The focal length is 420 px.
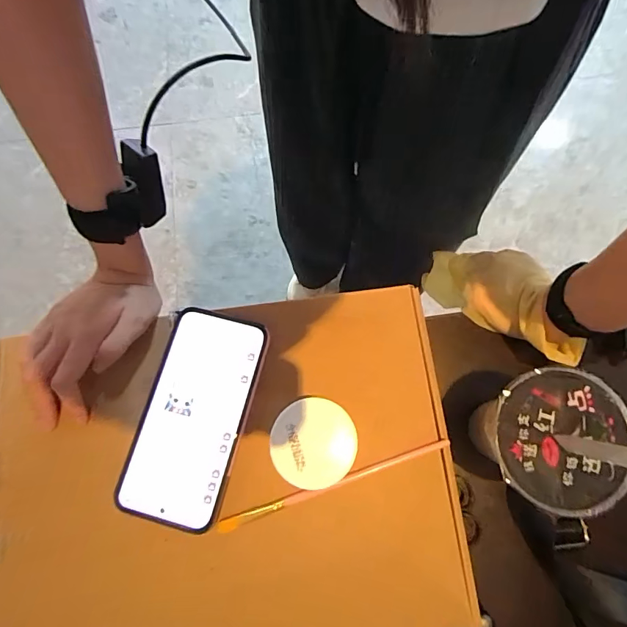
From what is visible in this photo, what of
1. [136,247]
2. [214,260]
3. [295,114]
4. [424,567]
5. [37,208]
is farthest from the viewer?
[37,208]

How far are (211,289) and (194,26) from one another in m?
0.971

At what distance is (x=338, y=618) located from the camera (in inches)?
12.30

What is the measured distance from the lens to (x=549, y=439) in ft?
0.921

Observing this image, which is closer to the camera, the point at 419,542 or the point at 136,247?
the point at 419,542

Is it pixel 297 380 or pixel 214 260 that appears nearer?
pixel 297 380

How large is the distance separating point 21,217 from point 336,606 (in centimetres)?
161.2

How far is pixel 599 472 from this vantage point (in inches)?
10.89

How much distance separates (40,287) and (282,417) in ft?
4.439

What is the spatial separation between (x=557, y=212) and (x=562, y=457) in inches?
50.29

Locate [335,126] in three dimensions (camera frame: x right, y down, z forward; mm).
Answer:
(23, -202, 451)

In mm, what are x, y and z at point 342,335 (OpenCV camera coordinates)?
(24, 19, 346)

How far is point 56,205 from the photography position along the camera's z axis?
1.453 meters

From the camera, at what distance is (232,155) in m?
1.400

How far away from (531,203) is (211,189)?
1067mm

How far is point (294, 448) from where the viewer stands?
0.872 ft

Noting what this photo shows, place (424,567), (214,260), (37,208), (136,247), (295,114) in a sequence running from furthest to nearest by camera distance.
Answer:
(37,208), (214,260), (295,114), (136,247), (424,567)

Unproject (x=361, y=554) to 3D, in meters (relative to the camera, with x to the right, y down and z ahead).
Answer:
(0.038, 0.188, 0.326)

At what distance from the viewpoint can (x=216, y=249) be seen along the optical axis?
132.7 cm

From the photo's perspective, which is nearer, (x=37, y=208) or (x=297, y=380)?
(x=297, y=380)

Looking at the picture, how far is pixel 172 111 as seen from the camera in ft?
4.618

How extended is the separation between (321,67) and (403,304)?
0.236 meters

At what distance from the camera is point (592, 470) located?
0.276 meters
